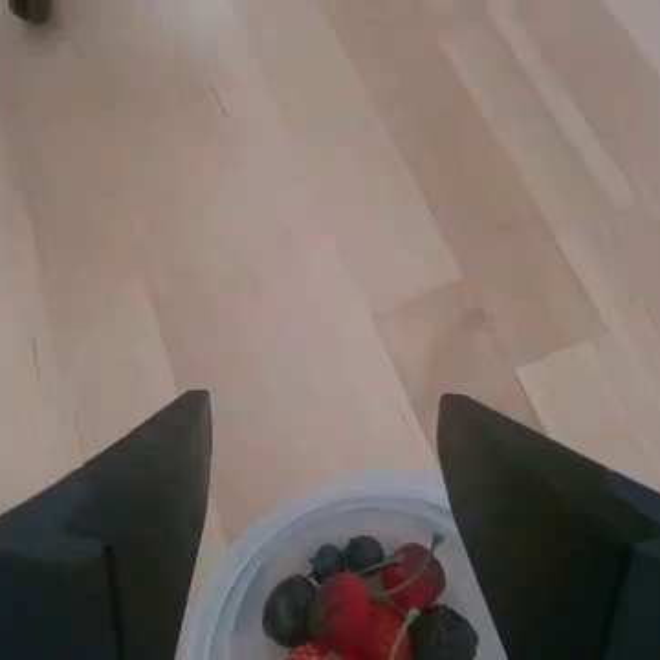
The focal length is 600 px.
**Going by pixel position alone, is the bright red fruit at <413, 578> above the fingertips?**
nope

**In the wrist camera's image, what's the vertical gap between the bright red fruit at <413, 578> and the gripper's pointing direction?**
down by 10.2 cm

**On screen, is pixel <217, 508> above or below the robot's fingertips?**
below

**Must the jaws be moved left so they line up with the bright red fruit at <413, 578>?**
nope

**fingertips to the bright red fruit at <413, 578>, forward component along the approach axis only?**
7.1 cm

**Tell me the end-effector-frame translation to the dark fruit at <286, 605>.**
left by 0.6 cm; down by 11.2 cm; forward by 6.9 cm

